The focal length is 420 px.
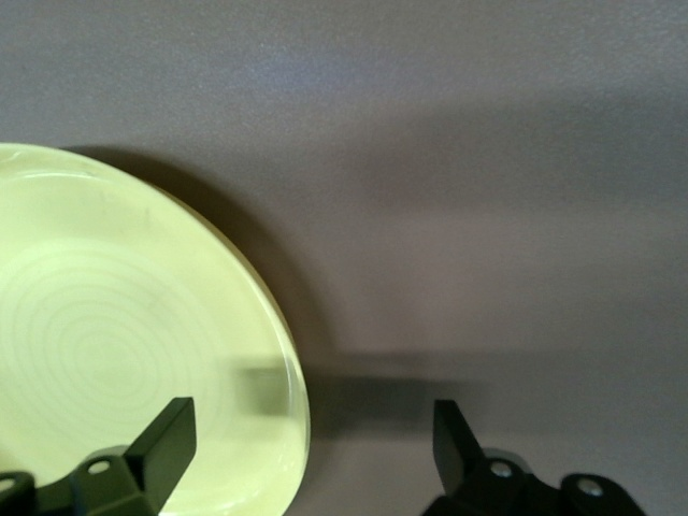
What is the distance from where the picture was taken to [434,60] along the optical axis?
11.7 cm

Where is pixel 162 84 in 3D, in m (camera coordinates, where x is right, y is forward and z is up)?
(-0.058, 0.130, 0.055)

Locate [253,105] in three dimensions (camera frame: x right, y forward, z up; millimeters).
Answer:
(-29, 128, 48)

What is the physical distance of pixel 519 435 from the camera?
0.154m

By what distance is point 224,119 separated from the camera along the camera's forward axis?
13.1 cm

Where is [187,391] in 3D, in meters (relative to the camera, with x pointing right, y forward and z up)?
(-0.064, 0.167, -0.053)

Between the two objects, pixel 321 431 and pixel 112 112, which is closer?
pixel 112 112

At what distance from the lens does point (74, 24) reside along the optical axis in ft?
0.420

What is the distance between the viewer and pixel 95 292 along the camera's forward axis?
158 millimetres

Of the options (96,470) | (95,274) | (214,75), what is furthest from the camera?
(95,274)

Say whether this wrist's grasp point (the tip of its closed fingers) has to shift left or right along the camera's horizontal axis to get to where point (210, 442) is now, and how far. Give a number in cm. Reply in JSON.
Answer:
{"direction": "left", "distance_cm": 4.7}

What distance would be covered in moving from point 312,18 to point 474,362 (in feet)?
0.401

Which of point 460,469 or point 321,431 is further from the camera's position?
point 321,431

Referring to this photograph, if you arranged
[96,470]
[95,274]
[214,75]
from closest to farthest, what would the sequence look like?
[96,470]
[214,75]
[95,274]

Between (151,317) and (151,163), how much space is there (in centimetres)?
5.8

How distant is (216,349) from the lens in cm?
15.7

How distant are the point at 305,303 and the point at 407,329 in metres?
0.037

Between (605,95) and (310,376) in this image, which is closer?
(605,95)

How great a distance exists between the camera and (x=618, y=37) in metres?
0.109

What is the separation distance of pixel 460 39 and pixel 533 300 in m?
0.083

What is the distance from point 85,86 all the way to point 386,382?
0.144 meters

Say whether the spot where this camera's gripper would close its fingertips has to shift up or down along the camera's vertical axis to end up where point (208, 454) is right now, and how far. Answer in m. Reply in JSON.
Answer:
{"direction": "down", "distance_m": 0.023}

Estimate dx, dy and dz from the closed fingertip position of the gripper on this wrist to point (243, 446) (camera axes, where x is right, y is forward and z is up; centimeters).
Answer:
(-3.2, 0.7, -1.8)

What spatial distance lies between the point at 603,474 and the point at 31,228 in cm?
23.1

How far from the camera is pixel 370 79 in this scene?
0.121 m

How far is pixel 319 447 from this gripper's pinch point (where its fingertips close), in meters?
0.019

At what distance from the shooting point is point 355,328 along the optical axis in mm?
149
